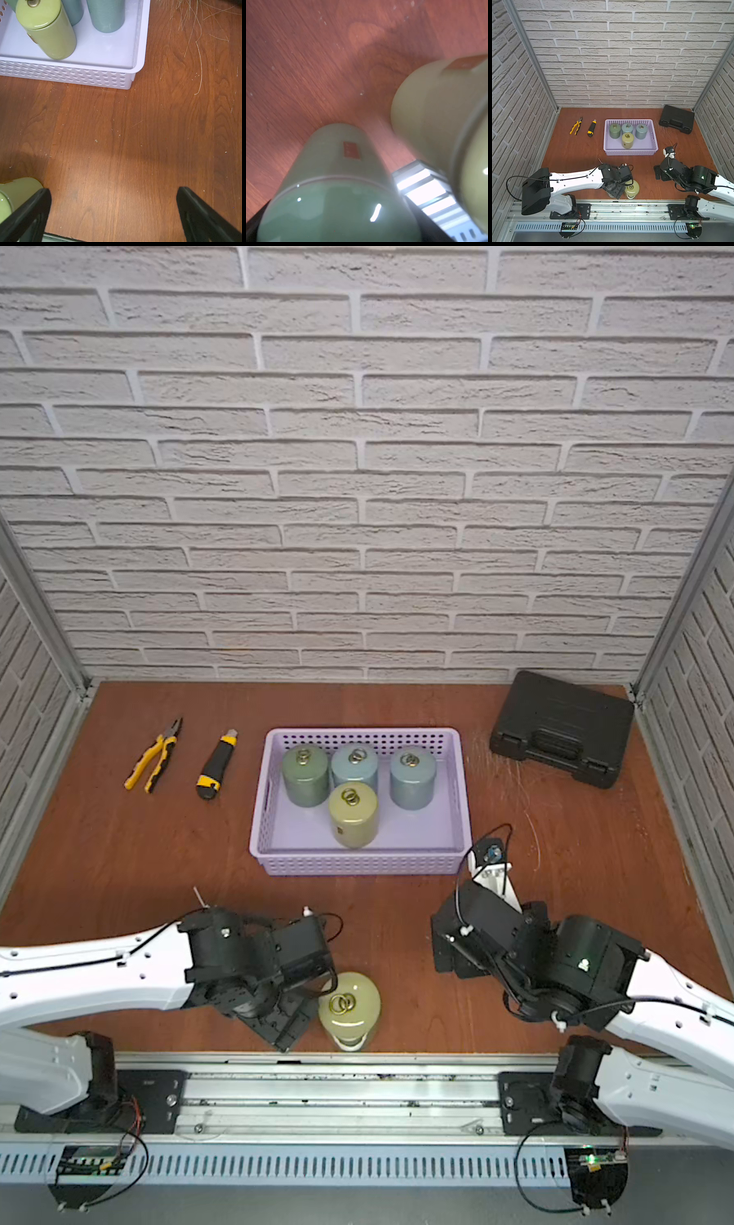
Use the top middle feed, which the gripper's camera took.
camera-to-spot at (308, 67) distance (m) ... 0.113
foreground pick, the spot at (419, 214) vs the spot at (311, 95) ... spot at (419, 214)
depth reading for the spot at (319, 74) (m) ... 0.117
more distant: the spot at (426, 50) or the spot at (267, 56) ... spot at (426, 50)
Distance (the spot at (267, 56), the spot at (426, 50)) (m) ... 0.137
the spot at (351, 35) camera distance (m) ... 0.113
